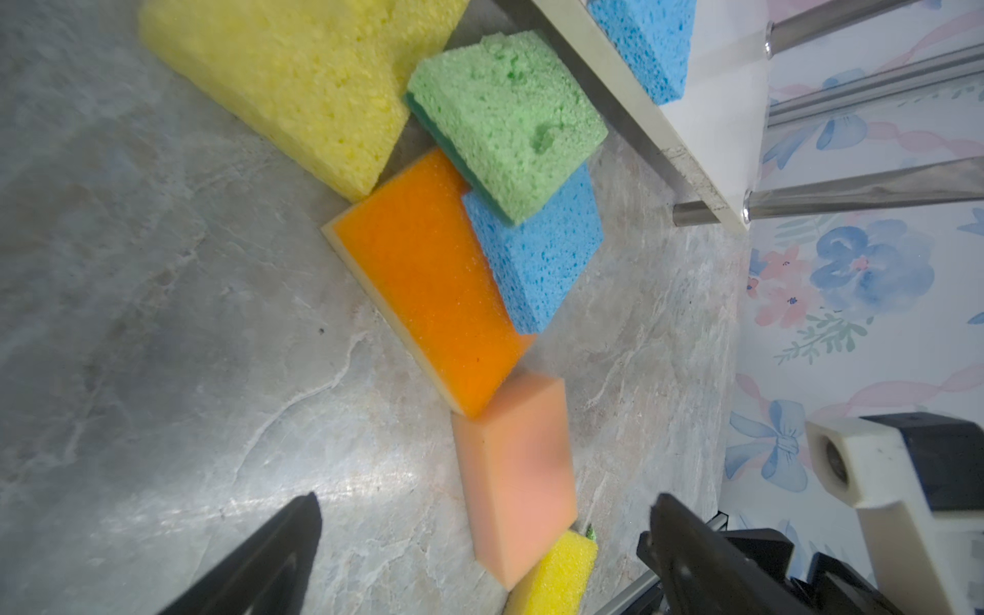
Depth aside, aligning with the pale yellow sponge at 309,67 needs a move of 61 mm to the left and 107 mm up.
To be in line with the orange sponge at 405,240, the fingertips should slide 33 mm to the left.
Taken left-right from the claw, the blue sponge at 538,254 is located 32 mm to the right.
Compared with the fingertips, the light green sponge at 497,97 sits off to the side by 8 mm to the right.
In the camera picture, the vertical way to aim at the light green sponge at 497,97 is up.
